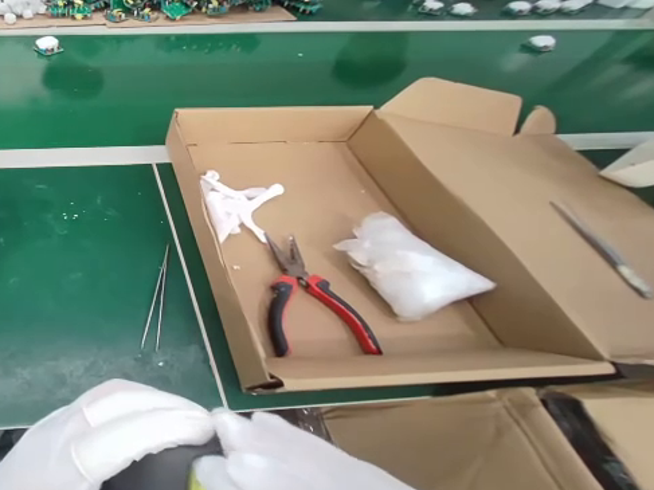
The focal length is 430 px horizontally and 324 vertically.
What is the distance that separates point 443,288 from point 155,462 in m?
0.35

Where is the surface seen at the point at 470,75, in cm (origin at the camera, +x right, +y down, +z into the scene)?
(38.2, -66.4, 157.2)

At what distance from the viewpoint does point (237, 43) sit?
968mm

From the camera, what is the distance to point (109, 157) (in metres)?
0.47

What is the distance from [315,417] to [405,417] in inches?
2.96

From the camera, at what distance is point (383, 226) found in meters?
0.50

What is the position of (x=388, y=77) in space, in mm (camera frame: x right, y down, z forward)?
(187, -709, 1583)

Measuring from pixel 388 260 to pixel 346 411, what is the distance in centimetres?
18.8

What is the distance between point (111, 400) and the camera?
181 millimetres

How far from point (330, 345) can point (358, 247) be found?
4.93 inches

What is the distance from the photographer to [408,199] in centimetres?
59.8

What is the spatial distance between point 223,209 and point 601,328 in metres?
0.31

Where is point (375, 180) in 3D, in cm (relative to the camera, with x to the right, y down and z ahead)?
(5.3, -10.5, 61.3)

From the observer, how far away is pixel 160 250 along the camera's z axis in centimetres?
42.5

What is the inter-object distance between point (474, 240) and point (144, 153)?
0.36 m

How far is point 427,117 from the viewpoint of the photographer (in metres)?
0.65

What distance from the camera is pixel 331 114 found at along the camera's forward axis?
2.216 ft

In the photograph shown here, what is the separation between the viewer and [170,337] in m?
0.38
